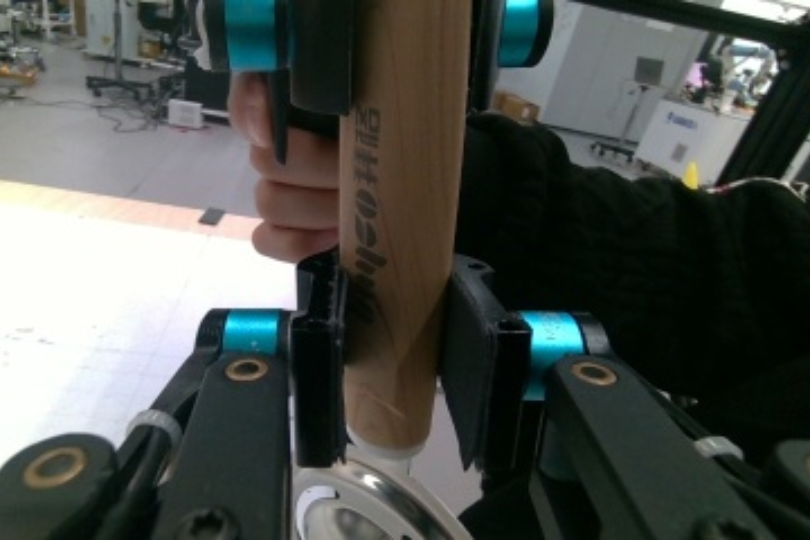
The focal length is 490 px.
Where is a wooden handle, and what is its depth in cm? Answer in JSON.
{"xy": [403, 124], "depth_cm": 7.6}
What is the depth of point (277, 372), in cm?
6.9
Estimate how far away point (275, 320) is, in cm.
8.1
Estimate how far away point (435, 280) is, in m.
0.087
